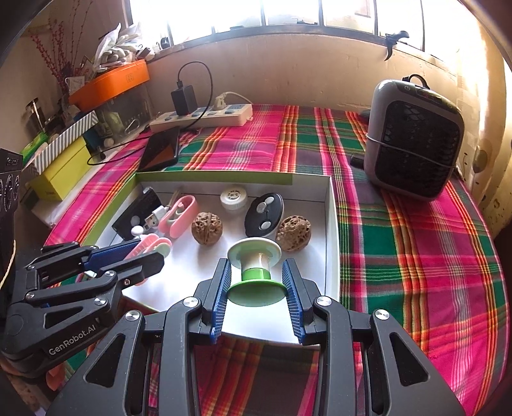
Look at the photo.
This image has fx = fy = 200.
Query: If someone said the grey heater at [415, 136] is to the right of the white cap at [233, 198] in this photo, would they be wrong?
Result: No
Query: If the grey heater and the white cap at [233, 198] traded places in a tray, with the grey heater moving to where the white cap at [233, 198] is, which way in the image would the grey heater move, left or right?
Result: Left
